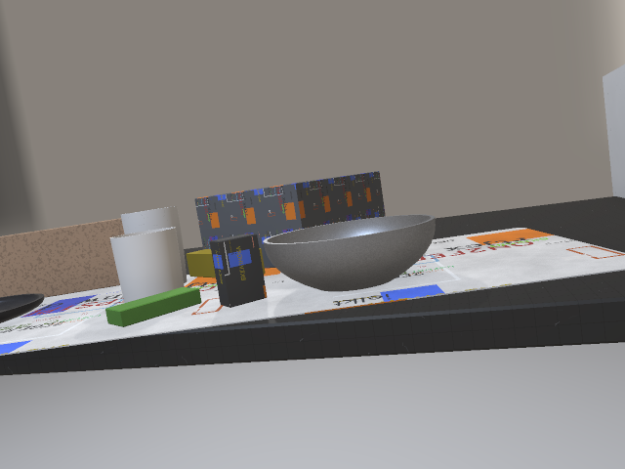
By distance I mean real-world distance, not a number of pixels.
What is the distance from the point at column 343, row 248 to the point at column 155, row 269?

21.8 cm

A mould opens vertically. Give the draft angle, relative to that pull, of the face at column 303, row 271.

36°

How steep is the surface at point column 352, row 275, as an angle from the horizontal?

43°

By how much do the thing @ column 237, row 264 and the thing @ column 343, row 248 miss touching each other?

0.5 cm

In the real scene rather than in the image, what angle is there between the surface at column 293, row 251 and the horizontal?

83°

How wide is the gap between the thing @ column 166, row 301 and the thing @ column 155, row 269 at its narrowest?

2.3 cm

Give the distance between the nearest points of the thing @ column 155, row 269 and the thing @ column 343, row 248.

10.8 cm

